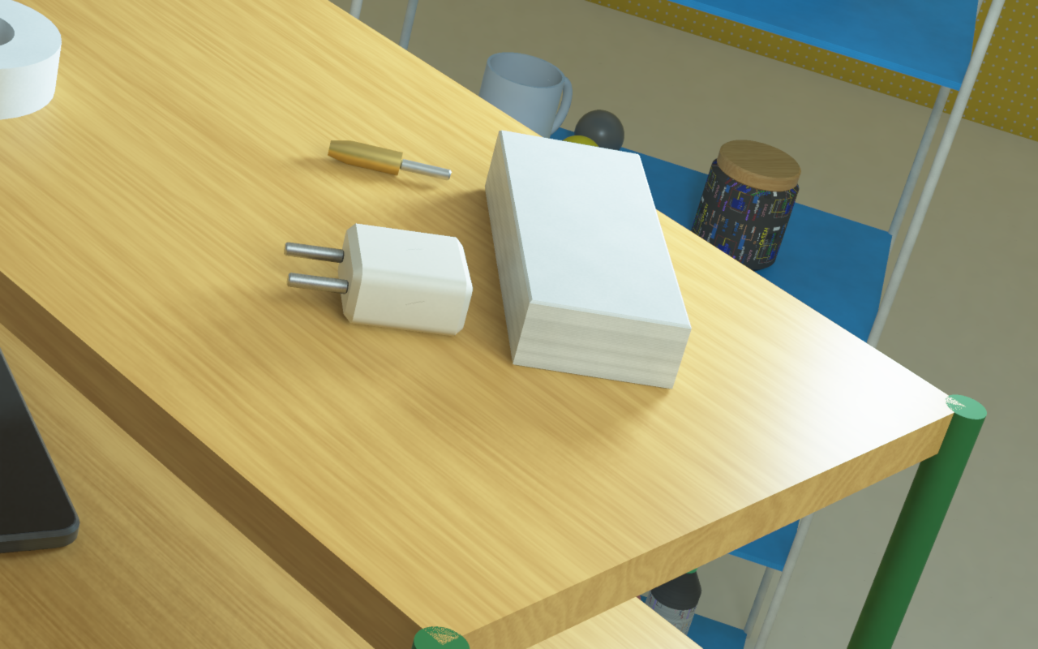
Estimate the extra distance from the camera to the plug at <381, 159> compared with the spot at pixel <444, 579>.
Looks like 18.9 centimetres.

Guess how far the box at <583, 263> is from the lens.
It's roughly 67.0 centimetres from the lens.

depth from camera for the spot at pixel <714, 525>
It's 60.7 centimetres away.

Taking the spot at pixel <533, 161> as the closer one, how much farther is the spot at pixel <773, 638>?
Approximately 176.9 centimetres.

is the camera less than 30 centimetres away from the spot at pixel <272, 573>
Reply YES or NO.
NO

How far is the spot at pixel <533, 161> located from the plug at <381, 159>?
The distance is about 5.5 centimetres.

Could you check if the spot at pixel <2, 443> is closer to the camera than 180 centimetres? Reply YES or NO.
YES

Estimate the camera's range to the spot at pixel <186, 5>.
Its depth is about 83.2 centimetres.

